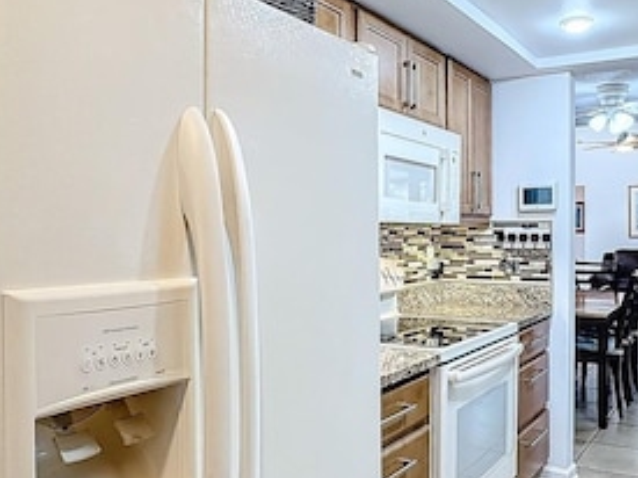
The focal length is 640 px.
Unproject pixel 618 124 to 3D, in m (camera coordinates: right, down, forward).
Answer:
(2.35, -0.90, 4.71)

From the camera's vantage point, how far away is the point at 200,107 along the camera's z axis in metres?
1.07

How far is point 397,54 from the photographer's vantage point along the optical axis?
2.69 m

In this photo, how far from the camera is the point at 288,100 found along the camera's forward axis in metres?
1.23

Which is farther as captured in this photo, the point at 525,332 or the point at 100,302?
the point at 525,332

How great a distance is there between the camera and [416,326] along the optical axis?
9.79 ft

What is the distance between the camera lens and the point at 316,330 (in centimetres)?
131

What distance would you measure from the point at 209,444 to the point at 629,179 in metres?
9.69

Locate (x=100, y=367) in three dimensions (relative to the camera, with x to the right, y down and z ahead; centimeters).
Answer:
(-29, 18, 92)

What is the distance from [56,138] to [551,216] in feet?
9.87

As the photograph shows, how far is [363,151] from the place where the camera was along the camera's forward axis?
1.43m

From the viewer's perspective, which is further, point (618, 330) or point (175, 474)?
point (618, 330)

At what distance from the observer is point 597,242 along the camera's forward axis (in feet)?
31.7

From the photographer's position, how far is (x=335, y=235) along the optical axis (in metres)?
1.35

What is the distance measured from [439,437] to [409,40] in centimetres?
170

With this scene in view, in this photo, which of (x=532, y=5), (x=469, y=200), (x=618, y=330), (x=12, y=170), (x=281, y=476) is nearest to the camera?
(x=12, y=170)

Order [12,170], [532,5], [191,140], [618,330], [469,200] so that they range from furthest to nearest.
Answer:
[618,330], [469,200], [532,5], [191,140], [12,170]

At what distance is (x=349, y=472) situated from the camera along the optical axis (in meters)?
1.42

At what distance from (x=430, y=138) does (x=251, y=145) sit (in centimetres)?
184

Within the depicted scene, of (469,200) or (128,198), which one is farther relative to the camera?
(469,200)

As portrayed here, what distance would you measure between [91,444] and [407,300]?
8.47ft

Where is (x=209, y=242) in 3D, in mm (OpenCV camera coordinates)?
(-164, 4, 1024)

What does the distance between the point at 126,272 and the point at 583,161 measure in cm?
968
